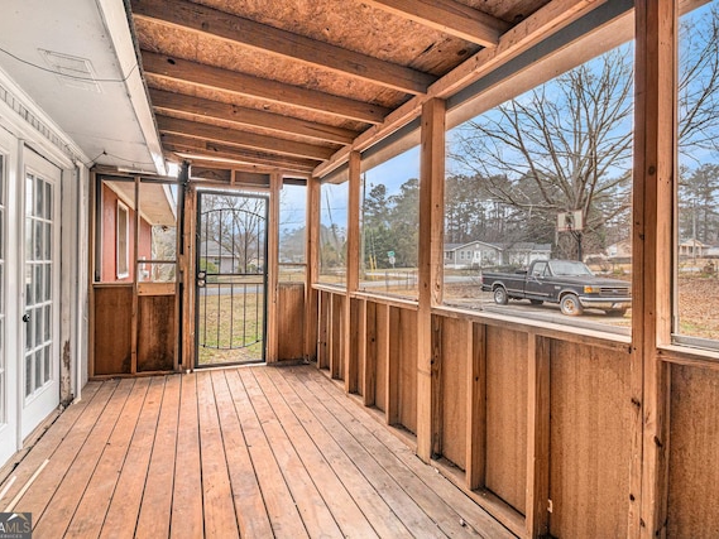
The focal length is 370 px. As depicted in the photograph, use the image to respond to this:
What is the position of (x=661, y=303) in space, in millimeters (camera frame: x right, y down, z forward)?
(1072, 121, 1337)

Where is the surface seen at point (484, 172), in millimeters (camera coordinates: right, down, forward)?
(725, -564, 2175)

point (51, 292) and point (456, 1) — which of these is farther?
point (51, 292)

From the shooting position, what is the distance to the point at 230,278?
15.0 feet

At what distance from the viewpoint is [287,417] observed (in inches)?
124

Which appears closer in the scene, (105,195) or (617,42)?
(617,42)

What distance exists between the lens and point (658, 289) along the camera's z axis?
1.34 meters

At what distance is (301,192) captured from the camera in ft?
16.0

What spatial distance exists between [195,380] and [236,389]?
0.62 meters

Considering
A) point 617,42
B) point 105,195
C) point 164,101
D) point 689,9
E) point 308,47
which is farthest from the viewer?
point 105,195

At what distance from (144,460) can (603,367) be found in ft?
8.90

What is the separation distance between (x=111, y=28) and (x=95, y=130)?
63.7 inches

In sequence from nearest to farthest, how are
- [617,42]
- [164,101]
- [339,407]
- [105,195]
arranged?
[617,42], [164,101], [339,407], [105,195]

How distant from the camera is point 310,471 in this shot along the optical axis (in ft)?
7.66

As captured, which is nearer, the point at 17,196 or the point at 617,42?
the point at 617,42

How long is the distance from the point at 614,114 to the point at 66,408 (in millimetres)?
4449

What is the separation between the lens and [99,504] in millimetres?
1977

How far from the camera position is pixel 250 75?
2593 mm

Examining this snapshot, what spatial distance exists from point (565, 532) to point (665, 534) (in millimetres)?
510

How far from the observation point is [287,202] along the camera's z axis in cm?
479

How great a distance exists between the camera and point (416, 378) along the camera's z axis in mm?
2830

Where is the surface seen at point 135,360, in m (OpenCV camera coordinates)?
(-2.54, 1.03, 4.21)

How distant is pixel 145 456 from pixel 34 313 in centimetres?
146
